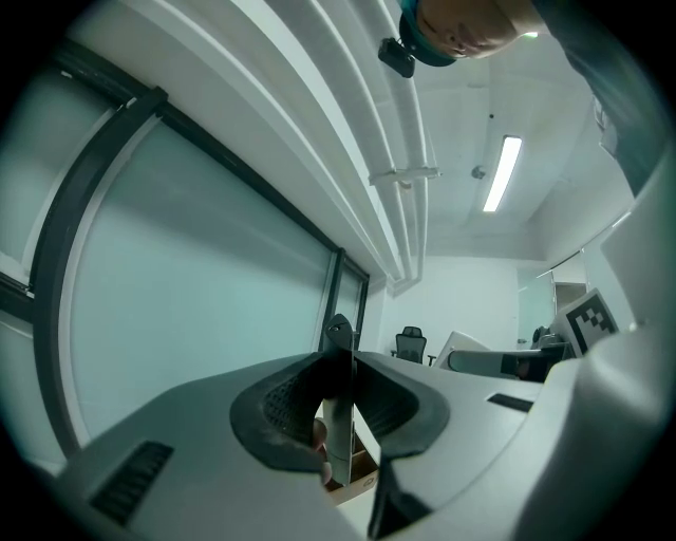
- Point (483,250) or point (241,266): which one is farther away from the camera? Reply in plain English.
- I think point (483,250).
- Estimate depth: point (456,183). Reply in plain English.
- Its depth is about 1858 mm.
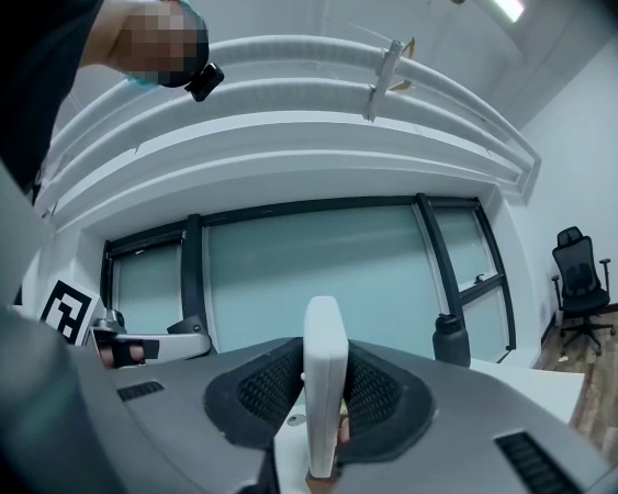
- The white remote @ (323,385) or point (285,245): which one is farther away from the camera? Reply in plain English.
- I think point (285,245).
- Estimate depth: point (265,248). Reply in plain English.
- Its depth is about 1035 mm.
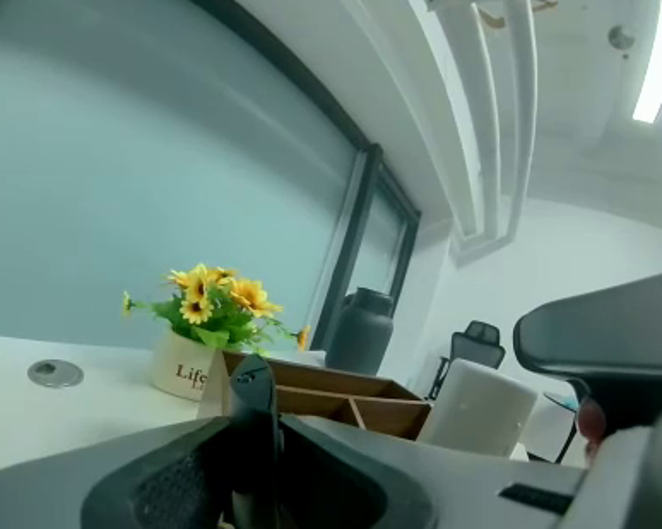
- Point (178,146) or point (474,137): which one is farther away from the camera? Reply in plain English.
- I think point (474,137).
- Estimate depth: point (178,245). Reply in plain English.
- Its depth is about 689 mm.
